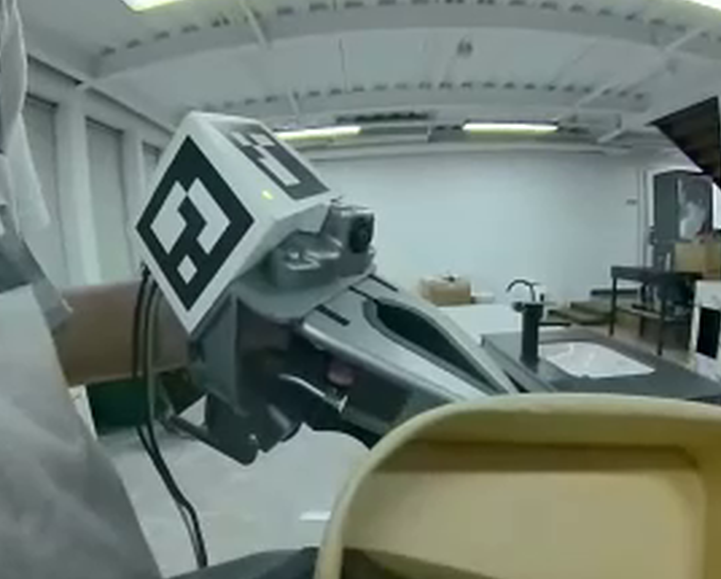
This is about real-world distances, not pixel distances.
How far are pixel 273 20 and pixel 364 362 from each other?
357.2 cm

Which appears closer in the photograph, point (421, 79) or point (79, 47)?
point (79, 47)

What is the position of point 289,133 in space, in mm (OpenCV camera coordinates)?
(-851, -1923, 4841)

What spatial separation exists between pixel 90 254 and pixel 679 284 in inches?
228.20

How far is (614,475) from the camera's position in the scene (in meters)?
0.120

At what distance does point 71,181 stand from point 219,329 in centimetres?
398.5

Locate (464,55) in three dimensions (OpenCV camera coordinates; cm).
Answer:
(99.4, -224.4, 364.9)

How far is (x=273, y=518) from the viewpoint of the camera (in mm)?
1513

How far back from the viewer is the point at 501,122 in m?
4.783

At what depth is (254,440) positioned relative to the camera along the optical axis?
199mm

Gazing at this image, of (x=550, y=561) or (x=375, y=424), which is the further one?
(x=375, y=424)

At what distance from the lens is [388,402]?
16.0 centimetres

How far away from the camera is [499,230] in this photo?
5.230 metres

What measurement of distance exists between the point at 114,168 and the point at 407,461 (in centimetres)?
481.2

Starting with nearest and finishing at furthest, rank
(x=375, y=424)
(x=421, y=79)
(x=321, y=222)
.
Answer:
(x=375, y=424)
(x=321, y=222)
(x=421, y=79)

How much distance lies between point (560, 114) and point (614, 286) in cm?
211.7

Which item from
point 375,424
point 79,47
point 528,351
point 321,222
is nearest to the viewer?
point 375,424

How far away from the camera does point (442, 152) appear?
5.148m

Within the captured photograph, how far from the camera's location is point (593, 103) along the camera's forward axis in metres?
4.278

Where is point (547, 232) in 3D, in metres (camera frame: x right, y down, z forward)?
(2.484, -0.784, 5.224)

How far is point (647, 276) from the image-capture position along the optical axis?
403.9 centimetres

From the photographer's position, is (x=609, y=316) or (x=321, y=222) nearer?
(x=321, y=222)

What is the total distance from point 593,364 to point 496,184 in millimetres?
4435
